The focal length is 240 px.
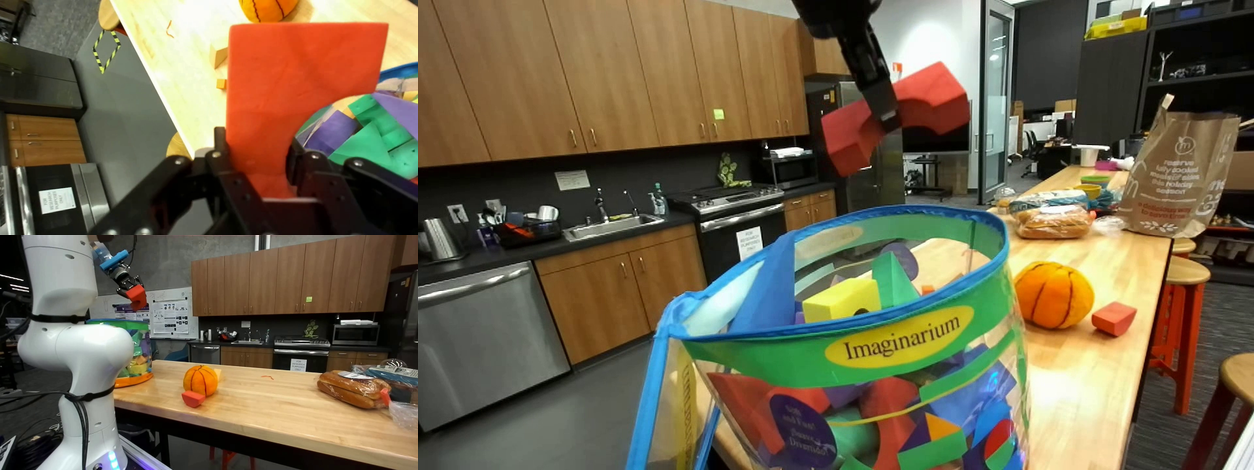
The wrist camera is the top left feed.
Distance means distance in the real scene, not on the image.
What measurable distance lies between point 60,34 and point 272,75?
3.73m

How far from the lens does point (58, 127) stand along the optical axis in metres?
2.43

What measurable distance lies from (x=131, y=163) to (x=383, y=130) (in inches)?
79.23

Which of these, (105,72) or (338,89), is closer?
(338,89)

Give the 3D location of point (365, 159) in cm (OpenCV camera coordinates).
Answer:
(7.9, 2.1, 12.0)

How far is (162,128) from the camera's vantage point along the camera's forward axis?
1.88m

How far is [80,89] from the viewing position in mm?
2694

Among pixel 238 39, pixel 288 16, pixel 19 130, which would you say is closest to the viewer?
pixel 238 39

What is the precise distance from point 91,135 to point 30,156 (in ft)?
1.77

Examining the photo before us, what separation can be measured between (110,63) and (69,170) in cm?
108.6

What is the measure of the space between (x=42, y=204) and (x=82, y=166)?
49.0 centimetres

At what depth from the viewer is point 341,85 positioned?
0.12 m

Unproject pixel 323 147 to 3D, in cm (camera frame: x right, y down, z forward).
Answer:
(16.2, 4.2, 33.7)

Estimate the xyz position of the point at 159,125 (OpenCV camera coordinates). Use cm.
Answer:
(-39.6, 6.5, 189.6)

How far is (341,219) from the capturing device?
7.5cm

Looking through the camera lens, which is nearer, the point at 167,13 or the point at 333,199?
the point at 333,199

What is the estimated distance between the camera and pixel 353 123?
35.3 cm

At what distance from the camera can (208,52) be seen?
0.69 m

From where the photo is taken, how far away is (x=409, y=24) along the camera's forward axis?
0.44 m

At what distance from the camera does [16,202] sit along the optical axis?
1.75 meters

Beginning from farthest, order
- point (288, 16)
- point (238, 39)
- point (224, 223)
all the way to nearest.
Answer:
point (288, 16), point (238, 39), point (224, 223)

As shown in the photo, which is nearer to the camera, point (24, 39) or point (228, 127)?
point (228, 127)

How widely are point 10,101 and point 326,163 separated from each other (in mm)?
2695
